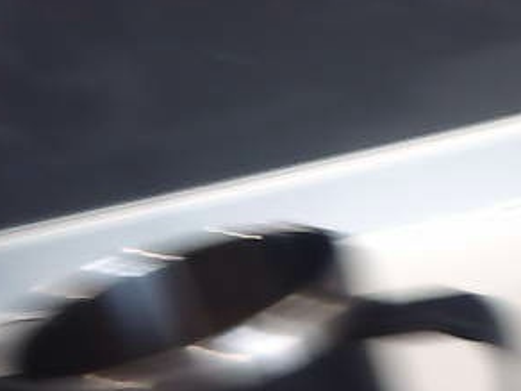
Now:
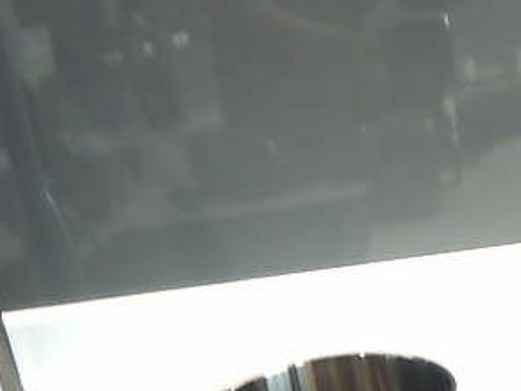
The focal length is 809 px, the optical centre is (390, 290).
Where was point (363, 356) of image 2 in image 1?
[245, 234]
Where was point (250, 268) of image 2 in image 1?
[192, 176]
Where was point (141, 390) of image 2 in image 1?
hidden
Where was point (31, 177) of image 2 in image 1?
out of view
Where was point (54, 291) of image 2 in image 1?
out of view
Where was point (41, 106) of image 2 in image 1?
out of view
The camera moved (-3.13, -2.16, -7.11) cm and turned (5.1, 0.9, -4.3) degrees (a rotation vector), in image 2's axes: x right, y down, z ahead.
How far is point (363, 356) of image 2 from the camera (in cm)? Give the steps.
In image 1: (245, 234)
Lens distortion: small
With the camera's turn undone = (245, 234) rotated by (-5.1, -0.9, 4.3) degrees = (234, 295)
Shift in x = 234 - 363 = -129 px
Pixels from centre = 234 - 390 = -156 px
Depth = (focal length * move right - pixels from centre * move ahead) / shift = (809 * (-3.13) - (-156) * (-7.11)) / (-129) = (-2532.17 - 1109.16) / (-129) = -3641.33 / (-129) = 28.2 cm
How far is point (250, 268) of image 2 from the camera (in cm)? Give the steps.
In image 1: (192, 176)
Lens distortion: small
With the camera's turn undone = (192, 176) rotated by (-5.1, -0.9, 4.3) degrees = (187, 233)
Shift in x = 187 - 250 = -63 px
Pixels from centre = 187 - 390 = -203 px
Depth = (focal length * move right - pixels from centre * move ahead) / shift = (809 * (-3.13) - (-203) * (-7.11)) / (-63) = (-2532.17 - 1443.33) / (-63) = -3975.5 / (-63) = 63.1 cm
